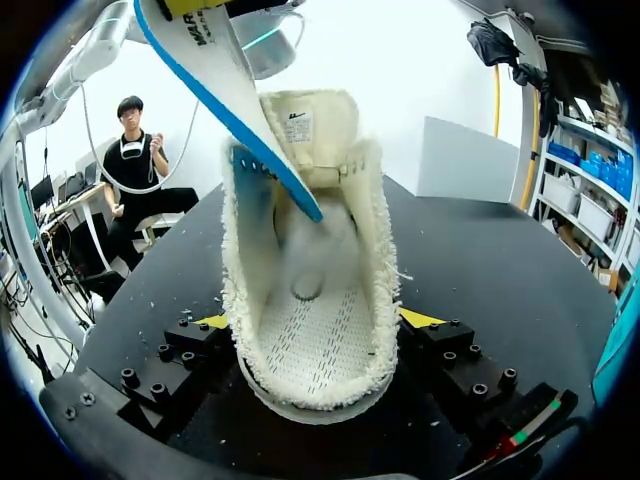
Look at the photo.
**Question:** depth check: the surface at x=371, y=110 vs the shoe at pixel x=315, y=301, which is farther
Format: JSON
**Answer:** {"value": "surface at x=371, y=110"}

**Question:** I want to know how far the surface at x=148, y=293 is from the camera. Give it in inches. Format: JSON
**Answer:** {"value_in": 5.2}

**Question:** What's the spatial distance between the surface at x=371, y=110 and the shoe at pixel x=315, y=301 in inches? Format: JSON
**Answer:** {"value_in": 54.0}

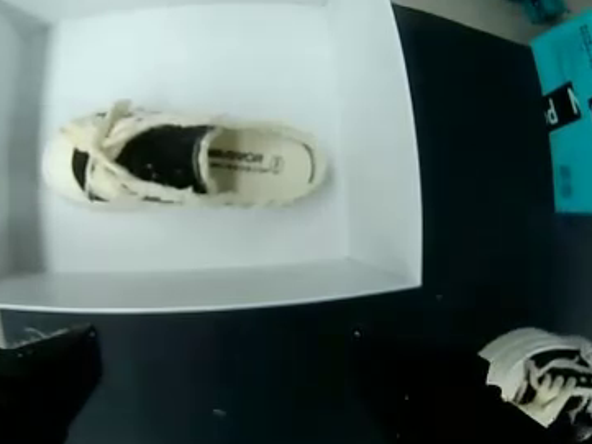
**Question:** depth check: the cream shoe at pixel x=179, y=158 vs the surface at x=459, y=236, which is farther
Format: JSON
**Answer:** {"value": "surface at x=459, y=236"}

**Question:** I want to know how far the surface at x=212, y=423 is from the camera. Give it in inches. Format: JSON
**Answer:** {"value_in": 13.5}

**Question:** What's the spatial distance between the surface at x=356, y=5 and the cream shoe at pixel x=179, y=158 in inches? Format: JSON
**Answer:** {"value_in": 8.3}

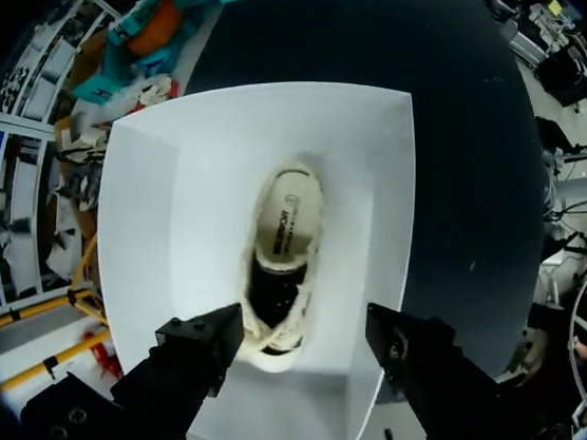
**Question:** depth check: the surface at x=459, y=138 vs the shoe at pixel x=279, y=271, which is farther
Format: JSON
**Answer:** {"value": "surface at x=459, y=138"}

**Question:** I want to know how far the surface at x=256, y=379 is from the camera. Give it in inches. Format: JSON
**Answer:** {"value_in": 11.6}

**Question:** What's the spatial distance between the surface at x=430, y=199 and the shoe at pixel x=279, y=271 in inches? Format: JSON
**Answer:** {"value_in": 8.5}

